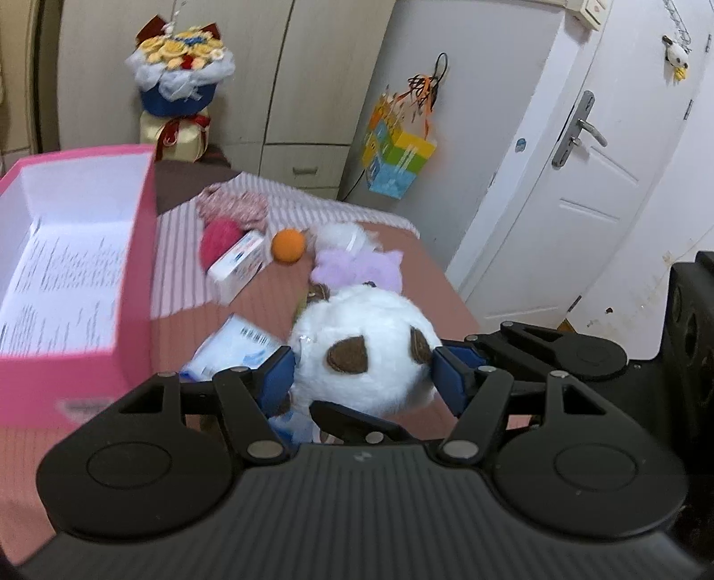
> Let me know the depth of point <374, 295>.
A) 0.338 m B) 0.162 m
B)
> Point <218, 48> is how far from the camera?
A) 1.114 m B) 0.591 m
B)
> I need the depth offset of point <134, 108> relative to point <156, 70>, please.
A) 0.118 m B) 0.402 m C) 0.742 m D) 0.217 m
D)
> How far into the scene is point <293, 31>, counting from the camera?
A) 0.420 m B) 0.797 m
B)
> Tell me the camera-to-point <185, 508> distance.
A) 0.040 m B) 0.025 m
A)
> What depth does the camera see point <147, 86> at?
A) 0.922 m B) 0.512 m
B)
